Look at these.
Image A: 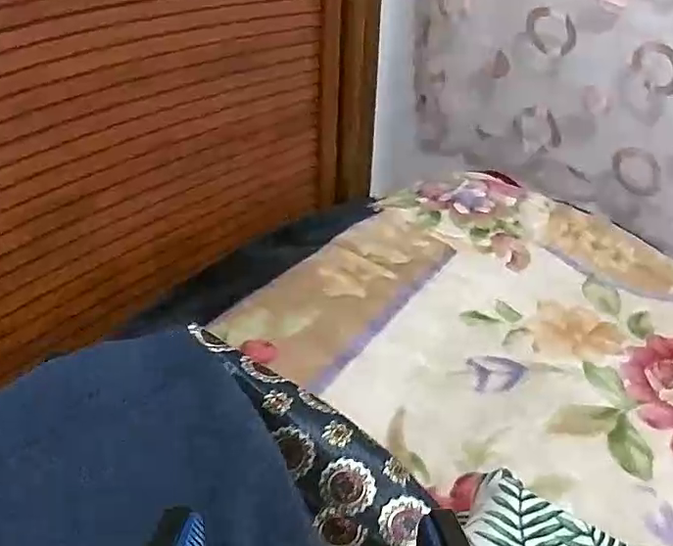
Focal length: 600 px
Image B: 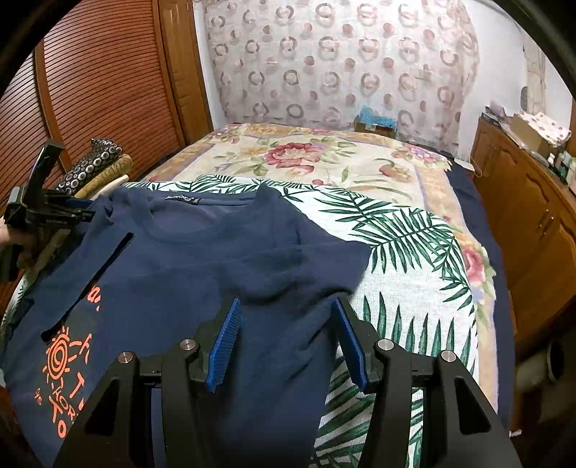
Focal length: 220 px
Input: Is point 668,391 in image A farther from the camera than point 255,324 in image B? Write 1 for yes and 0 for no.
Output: 1
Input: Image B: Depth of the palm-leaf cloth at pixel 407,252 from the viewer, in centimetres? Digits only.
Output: 16.1
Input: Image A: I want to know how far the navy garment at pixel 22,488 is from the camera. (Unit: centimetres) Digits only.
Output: 13.3
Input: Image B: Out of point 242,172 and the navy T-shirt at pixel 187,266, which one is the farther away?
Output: point 242,172
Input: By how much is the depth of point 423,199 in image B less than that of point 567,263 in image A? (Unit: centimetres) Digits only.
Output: 35.8
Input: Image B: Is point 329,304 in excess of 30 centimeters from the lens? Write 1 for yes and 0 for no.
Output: 0
